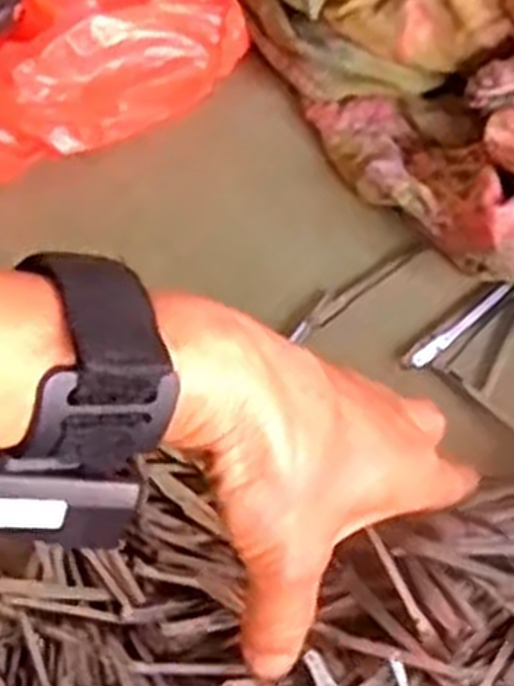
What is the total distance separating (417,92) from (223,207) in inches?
4.14

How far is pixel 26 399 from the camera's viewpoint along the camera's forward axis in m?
0.267

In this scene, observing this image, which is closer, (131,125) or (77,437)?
(77,437)

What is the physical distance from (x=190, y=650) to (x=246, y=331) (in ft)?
0.461

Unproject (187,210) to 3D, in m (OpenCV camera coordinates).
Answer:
(-0.031, -0.057, 0.517)

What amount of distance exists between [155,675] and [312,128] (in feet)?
0.897

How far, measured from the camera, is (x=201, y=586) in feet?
1.289

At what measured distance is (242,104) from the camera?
559 millimetres

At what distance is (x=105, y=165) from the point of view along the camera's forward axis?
0.533 m

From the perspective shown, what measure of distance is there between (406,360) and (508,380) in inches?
1.67

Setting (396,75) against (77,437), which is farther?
(396,75)

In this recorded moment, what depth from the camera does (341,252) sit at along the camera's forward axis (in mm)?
507

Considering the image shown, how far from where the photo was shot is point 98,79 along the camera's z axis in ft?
1.729

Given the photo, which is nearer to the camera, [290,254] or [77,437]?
[77,437]

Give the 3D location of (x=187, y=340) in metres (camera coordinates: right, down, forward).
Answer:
(-0.017, 0.000, 0.284)

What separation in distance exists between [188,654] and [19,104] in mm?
262

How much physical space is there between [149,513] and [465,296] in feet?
0.559

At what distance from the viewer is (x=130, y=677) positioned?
386 mm

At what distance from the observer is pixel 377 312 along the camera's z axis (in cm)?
48.9

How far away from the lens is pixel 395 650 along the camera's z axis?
1.152 feet

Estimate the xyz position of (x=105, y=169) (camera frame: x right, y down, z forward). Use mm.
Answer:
(-68, -77, 532)
